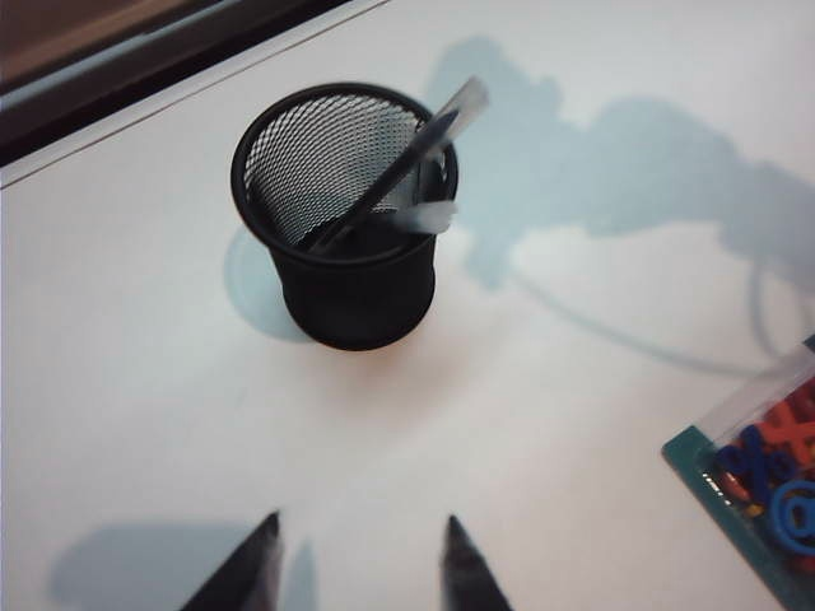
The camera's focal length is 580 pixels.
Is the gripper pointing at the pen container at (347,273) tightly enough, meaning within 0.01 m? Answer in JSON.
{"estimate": false}

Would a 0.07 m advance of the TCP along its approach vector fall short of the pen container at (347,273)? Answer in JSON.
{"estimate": true}

